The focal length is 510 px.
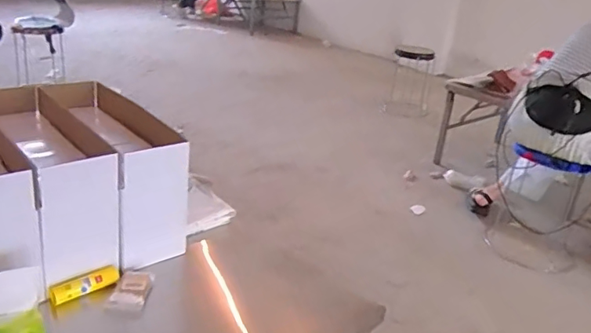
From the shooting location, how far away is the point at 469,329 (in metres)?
1.738

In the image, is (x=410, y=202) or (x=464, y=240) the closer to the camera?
(x=464, y=240)

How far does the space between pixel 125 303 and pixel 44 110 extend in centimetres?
54.8

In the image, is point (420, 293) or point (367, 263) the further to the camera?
point (367, 263)

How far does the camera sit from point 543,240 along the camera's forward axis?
7.355 ft

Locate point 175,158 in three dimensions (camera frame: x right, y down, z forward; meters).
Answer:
(-0.213, -0.015, 0.894)

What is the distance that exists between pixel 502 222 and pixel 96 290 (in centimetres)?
200.0

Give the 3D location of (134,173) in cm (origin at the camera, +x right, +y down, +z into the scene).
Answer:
(-28.1, 1.1, 88.1)

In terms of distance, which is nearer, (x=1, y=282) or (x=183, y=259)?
(x=1, y=282)

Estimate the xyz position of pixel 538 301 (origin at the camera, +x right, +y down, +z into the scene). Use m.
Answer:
(0.972, 0.538, 2.080)

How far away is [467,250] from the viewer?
2.322 meters

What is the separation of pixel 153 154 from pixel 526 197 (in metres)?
2.055

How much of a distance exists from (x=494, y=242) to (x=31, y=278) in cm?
204.0

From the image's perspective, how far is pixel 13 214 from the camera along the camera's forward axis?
79.1 centimetres

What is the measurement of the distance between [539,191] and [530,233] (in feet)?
0.830

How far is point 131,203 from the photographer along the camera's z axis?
35.98 inches

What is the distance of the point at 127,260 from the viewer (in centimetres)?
96.8

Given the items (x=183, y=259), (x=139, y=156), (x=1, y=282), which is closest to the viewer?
(x=1, y=282)

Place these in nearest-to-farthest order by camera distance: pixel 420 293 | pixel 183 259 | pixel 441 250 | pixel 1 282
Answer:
pixel 1 282
pixel 183 259
pixel 420 293
pixel 441 250

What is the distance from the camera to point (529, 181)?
238.7cm

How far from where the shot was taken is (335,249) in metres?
2.283

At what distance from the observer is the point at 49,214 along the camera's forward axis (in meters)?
0.881

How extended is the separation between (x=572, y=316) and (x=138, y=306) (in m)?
1.805
